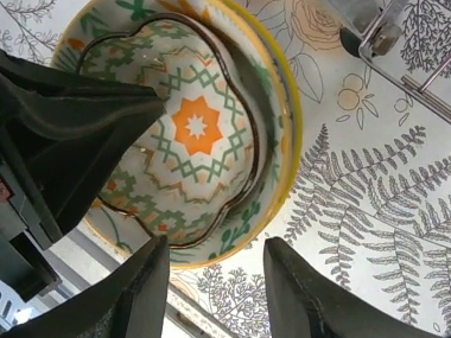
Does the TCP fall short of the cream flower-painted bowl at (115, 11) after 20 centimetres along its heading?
no
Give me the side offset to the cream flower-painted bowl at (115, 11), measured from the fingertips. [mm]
42 left
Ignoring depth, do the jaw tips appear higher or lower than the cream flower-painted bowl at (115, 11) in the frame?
lower
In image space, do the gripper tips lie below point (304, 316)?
no
